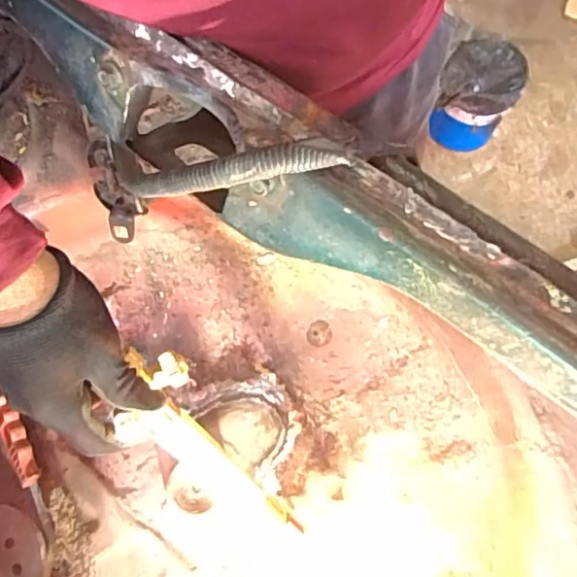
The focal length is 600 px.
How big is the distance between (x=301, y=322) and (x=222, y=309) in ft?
0.289

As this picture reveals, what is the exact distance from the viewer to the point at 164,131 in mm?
368

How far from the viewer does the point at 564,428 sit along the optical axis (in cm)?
50.3

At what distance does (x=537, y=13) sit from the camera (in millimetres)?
1709

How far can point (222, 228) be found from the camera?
0.659m

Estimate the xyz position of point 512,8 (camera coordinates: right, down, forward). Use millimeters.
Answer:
(613, -789, 1715)

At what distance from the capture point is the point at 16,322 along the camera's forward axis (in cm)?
35.1

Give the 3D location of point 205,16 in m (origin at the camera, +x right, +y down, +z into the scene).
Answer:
(-0.043, -0.136, 0.291)

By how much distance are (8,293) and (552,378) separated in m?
0.292

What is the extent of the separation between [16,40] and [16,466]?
0.431 meters

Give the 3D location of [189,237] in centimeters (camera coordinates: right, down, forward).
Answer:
(-11.5, -5.9, 66.7)

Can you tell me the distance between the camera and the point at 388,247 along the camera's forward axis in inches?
11.09

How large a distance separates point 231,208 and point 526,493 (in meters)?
0.370

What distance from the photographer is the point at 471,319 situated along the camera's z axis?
0.284 metres

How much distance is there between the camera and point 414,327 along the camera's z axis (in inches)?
24.97

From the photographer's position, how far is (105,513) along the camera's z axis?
0.576 meters

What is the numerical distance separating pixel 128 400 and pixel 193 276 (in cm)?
28.5

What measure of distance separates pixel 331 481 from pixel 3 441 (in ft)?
1.114
